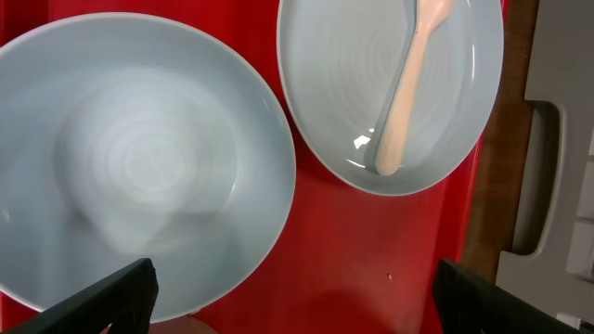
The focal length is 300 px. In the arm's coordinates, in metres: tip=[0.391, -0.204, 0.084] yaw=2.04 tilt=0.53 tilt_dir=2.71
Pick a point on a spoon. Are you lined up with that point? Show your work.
Spoon: pixel (386, 158)
Spot straight below the gripper: (239, 215)
Error right in the image ≈ 0.109 m
Error up in the image ≈ 0.024 m
Image right, in the arm's axes = (cos(yaw), sin(yaw)) = (cos(2.04), sin(2.04)) = (-0.452, 0.892)
Image up, in the arm's axes = (-sin(yaw), cos(yaw)) = (-0.892, -0.452)
Move = error right * image right + error up * image up = 0.109 * (-0.452, 0.892) + 0.024 * (-0.892, -0.452) = (-0.071, 0.086) m
New position = tip + move = (0.391, -0.204) + (-0.071, 0.086) = (0.320, -0.118) m
Length of the move = sqrt((-0.071)^2 + 0.086^2) = 0.112 m
Lined up (within 0.02 m)? 0.112 >= 0.02, so no
